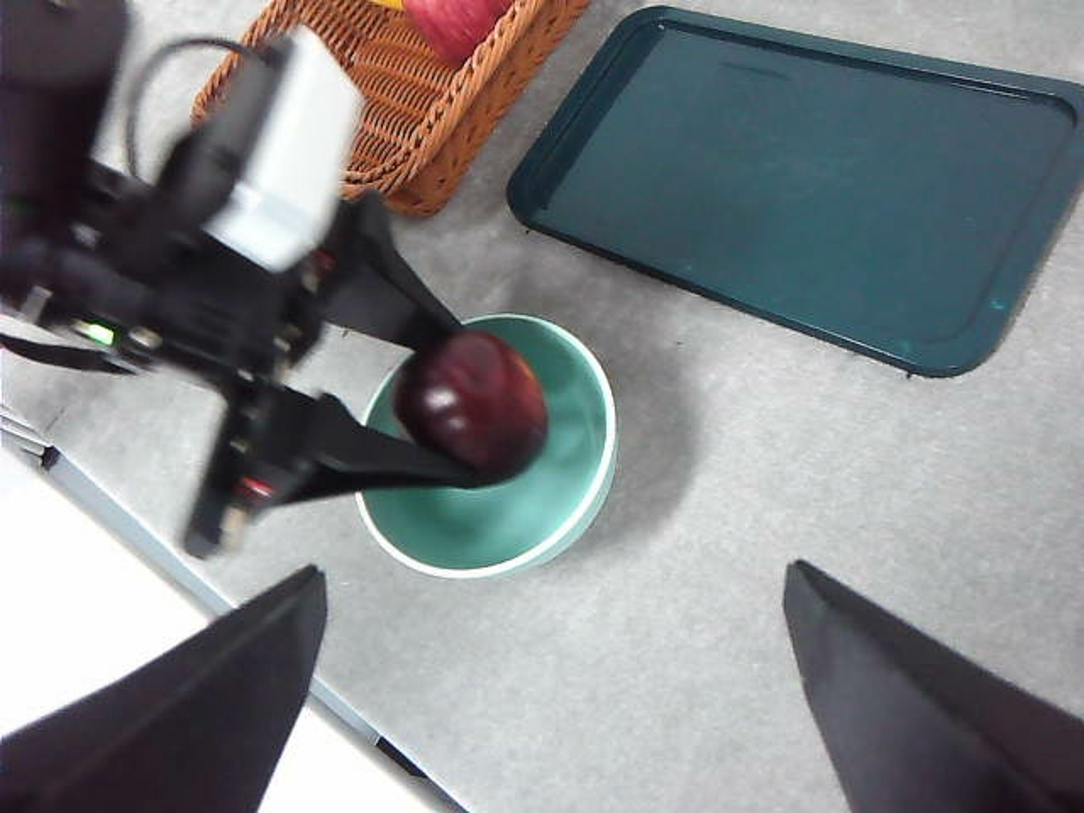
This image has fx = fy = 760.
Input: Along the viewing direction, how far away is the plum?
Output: It's roughly 287 mm from the lens.
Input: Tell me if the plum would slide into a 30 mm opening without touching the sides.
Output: no
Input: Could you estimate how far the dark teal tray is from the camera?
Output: Its depth is about 386 mm.
